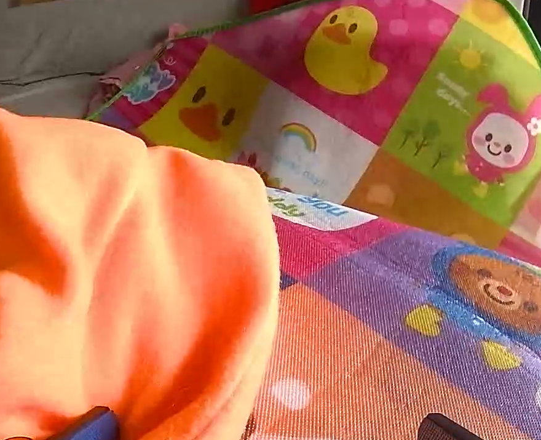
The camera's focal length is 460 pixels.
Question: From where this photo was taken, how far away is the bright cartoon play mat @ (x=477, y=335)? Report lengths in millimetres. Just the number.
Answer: 220

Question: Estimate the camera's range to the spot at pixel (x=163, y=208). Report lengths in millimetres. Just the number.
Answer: 177

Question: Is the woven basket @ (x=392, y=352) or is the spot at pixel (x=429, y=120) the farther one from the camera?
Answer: Not in frame.

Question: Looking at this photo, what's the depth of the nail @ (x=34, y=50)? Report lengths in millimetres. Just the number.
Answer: Not visible.

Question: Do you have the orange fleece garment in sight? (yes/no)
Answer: Yes.

